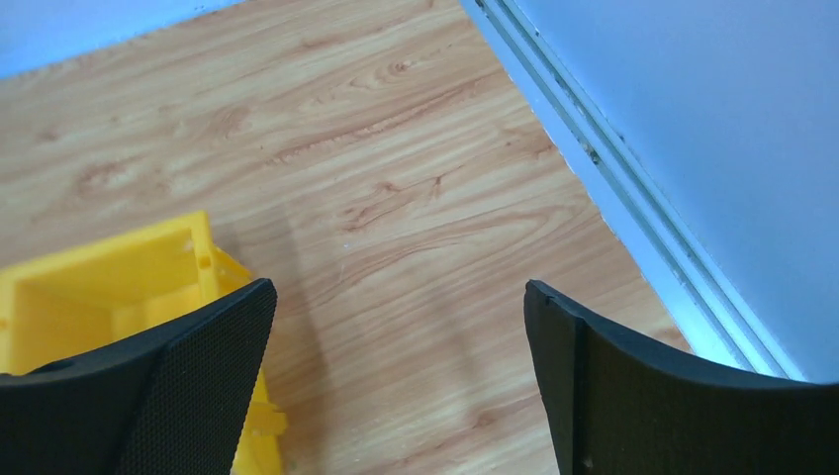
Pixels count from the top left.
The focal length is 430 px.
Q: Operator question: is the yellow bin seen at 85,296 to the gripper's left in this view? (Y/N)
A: Y
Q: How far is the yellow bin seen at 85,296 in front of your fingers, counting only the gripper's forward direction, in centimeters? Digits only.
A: 6.2
